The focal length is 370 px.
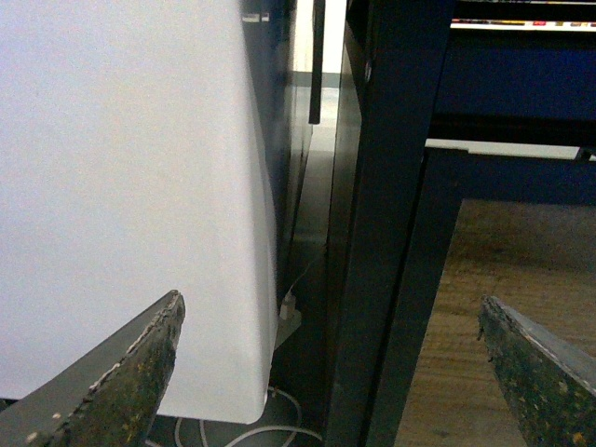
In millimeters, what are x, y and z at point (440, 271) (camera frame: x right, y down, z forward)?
(112, 35, 290)

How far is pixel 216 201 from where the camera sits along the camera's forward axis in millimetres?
237

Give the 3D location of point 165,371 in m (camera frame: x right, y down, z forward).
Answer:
(-0.032, 0.035, 0.090)

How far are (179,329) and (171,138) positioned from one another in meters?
0.147

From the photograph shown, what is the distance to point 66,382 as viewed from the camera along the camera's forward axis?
0.066m

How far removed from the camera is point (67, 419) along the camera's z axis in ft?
0.192

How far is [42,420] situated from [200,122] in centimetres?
17.6

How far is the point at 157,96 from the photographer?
0.663 feet

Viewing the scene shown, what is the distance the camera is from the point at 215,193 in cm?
23.3

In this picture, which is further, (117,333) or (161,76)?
(161,76)

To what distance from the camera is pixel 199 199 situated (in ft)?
0.778

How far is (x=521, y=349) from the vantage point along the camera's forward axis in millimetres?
83

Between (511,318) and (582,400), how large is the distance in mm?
22

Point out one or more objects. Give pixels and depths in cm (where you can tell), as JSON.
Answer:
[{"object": "white cabinet", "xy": [122, 186], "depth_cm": 23.7}, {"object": "white cable", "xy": [279, 427]}]

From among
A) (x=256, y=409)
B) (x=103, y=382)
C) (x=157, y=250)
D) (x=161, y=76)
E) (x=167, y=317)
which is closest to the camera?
(x=103, y=382)

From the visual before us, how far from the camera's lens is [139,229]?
0.834 feet

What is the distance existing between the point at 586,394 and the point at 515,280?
0.843ft

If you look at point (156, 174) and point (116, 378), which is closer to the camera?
point (116, 378)
